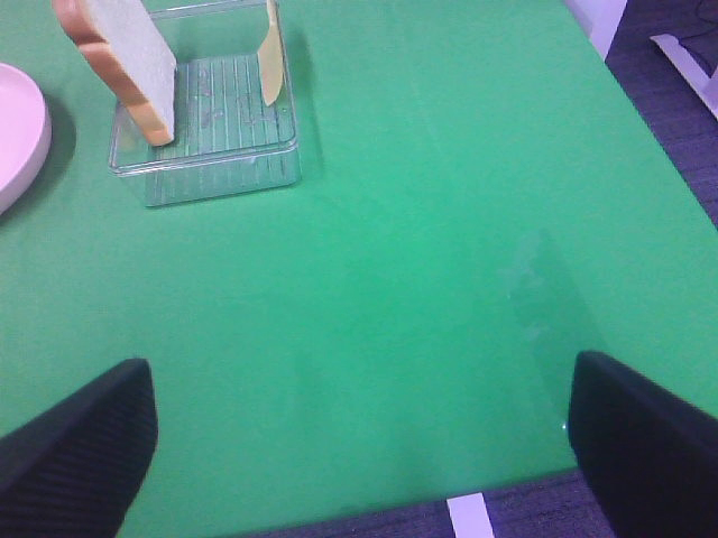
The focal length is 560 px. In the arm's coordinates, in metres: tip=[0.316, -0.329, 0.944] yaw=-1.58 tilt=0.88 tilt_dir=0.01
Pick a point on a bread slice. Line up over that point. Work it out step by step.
Bread slice: at (116, 34)
Spot straight below the gripper: (356, 498)
Offset right in the image ≈ -0.167 m
Offset up in the image ≈ 0.293 m
Image right, in the arm's axes = (cos(yaw), sin(yaw)) = (cos(-1.58), sin(-1.58)) = (-0.009, -1.000)
Image up, in the arm's axes = (-sin(yaw), cos(yaw)) = (1.000, -0.009)
Move = offset right × image right + offset up × image up = -0.167 × (-0.009, -1.000) + 0.293 × (1.000, -0.009) = (0.295, 0.164) m
Target = tip + move = (0.316, -0.329) + (0.295, 0.164) = (0.611, -0.165) m
Distance to move = √(0.295² + 0.164²) = 0.338 m
Lined up before moving (within 0.02 m)? 0.338 ≥ 0.02, so no
